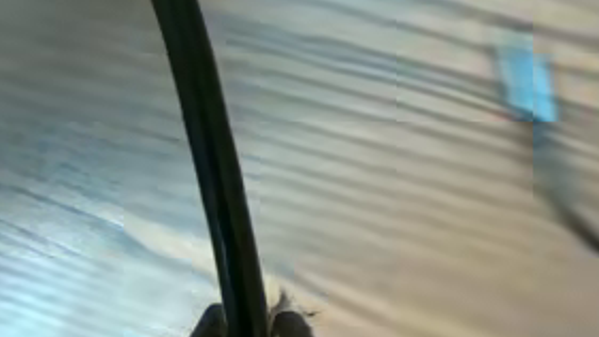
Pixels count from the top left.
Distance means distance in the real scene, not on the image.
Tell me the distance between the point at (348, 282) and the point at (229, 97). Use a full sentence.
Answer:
The estimated distance from the point at (229, 97) to the point at (348, 282) is 8.3 cm.
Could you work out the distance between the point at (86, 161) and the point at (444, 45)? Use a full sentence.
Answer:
The actual distance between the point at (86, 161) and the point at (444, 45) is close to 11.9 cm.
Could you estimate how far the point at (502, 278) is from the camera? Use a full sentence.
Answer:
In camera coordinates, the point at (502, 278) has a depth of 26.3 cm.
